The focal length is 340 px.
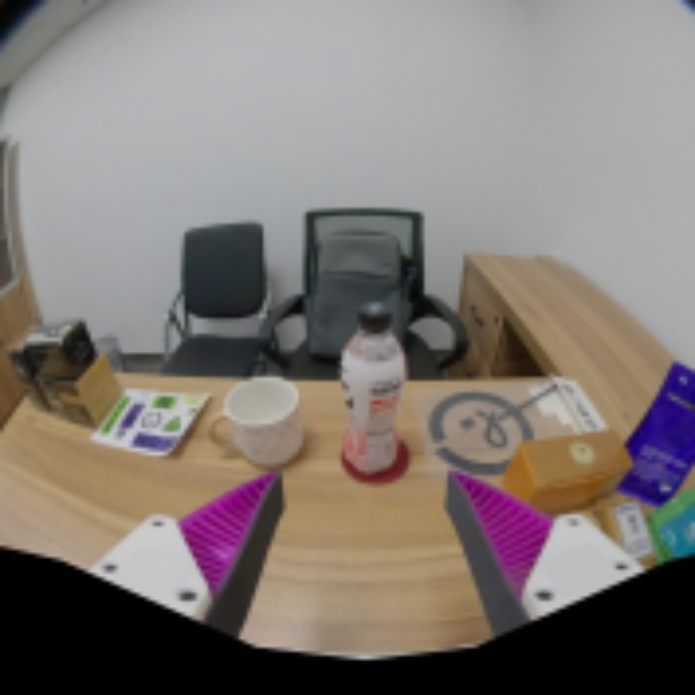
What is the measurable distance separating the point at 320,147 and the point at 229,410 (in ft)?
4.317

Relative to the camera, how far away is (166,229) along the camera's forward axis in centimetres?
149.2

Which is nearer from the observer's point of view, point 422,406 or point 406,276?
point 422,406

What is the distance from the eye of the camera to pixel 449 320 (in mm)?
1043

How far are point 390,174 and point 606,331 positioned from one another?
1.094 metres

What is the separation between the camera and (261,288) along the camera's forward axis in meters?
1.333

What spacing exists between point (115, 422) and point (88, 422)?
0.183 feet

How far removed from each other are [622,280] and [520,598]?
1.208 meters

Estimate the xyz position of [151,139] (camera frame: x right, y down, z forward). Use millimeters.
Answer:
(-984, -1018, 1236)

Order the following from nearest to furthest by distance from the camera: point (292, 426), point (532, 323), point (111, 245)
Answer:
point (292, 426)
point (532, 323)
point (111, 245)

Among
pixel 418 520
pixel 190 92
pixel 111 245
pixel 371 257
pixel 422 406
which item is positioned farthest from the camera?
pixel 111 245

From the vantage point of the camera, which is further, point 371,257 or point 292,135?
point 292,135

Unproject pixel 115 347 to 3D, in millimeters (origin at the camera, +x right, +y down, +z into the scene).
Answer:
(-1293, -1, 1590)

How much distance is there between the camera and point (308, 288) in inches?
46.24

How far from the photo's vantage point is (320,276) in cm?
107.8

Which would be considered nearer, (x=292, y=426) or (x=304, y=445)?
(x=292, y=426)

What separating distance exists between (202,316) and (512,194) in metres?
1.511

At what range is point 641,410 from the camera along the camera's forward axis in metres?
0.449

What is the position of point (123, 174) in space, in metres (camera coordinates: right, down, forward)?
(-1.177, -0.889, 1.314)

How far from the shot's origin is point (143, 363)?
6.269 feet

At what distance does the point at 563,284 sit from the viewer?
3.190 feet

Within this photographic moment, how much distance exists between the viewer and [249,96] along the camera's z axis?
117.1cm

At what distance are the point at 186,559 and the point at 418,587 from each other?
11.49 inches
